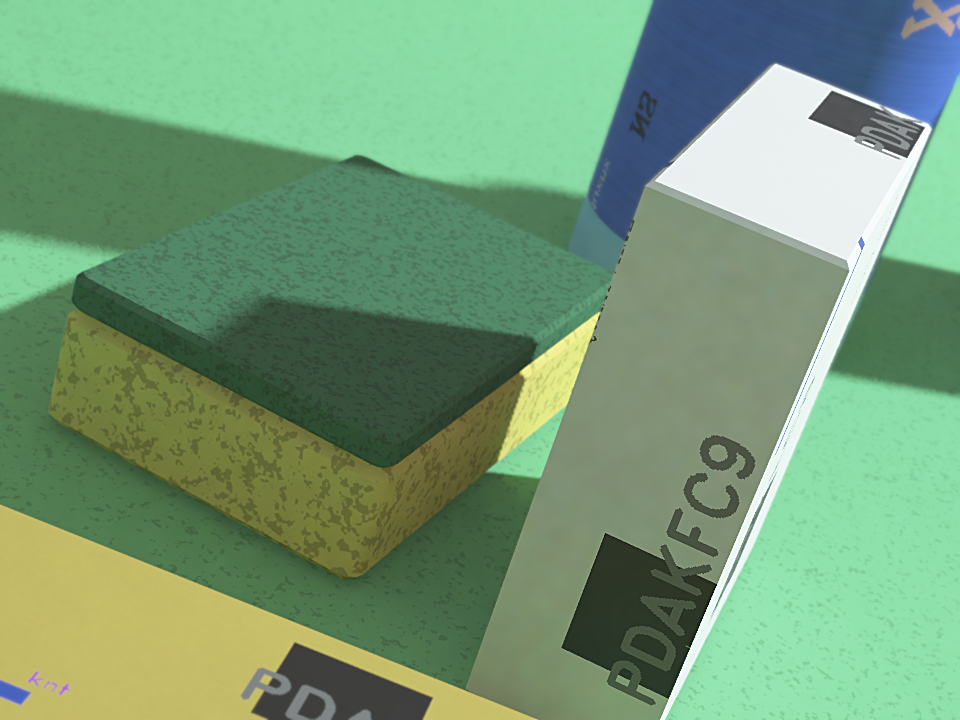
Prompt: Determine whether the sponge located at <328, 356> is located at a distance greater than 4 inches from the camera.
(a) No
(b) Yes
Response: b

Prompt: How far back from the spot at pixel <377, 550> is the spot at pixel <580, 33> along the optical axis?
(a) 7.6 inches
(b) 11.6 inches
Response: b

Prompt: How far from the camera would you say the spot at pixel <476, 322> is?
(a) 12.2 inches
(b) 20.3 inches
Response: a

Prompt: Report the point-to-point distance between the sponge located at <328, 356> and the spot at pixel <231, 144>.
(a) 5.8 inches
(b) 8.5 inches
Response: a

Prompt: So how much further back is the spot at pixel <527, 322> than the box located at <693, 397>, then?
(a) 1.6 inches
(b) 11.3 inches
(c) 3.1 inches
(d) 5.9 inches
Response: c

